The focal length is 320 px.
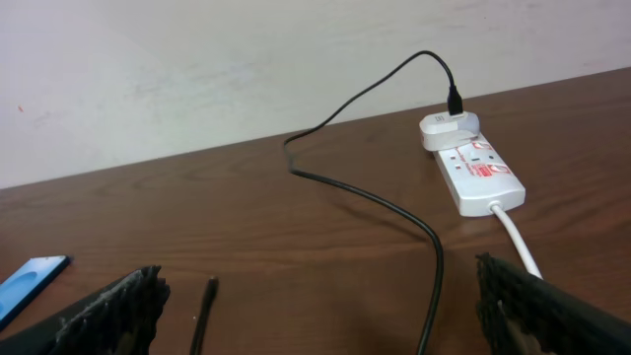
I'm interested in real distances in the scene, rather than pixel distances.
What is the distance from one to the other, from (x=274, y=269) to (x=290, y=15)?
411 millimetres

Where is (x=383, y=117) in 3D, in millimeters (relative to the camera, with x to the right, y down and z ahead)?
(129, -106, 582)

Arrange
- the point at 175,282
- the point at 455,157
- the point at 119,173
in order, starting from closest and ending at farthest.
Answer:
1. the point at 175,282
2. the point at 455,157
3. the point at 119,173

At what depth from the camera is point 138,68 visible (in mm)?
588

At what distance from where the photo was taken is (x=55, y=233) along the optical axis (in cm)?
52.9

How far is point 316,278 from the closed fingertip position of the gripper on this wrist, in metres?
0.226

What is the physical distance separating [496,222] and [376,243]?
0.119 meters

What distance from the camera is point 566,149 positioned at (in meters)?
0.379

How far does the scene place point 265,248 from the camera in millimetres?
366

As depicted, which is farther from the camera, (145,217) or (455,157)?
(145,217)

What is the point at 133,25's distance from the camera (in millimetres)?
550

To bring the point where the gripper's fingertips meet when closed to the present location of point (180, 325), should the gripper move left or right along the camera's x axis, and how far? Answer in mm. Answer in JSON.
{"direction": "left", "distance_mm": 126}

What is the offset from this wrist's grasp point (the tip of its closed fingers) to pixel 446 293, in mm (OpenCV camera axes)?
(111, 62, 169)

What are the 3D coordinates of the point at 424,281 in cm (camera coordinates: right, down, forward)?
(9.8, 9.2, 27.8)

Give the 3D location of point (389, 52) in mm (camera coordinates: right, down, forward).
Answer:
(133, -212, 548)

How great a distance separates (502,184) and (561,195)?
59 mm

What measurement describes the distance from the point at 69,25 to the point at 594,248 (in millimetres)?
792

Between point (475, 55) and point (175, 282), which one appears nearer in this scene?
point (175, 282)

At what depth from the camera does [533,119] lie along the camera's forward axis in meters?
0.452

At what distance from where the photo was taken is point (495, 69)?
550 millimetres

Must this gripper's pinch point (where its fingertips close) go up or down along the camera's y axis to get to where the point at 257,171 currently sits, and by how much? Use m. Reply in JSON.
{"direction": "up", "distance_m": 0.043}

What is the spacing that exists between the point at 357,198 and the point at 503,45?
381 millimetres

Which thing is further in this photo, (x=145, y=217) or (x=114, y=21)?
(x=114, y=21)

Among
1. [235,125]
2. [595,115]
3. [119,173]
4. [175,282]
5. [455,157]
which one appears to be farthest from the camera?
[119,173]

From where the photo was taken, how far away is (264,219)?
41.5 centimetres

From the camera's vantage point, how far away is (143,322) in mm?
84

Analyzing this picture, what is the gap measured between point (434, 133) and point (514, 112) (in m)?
0.183
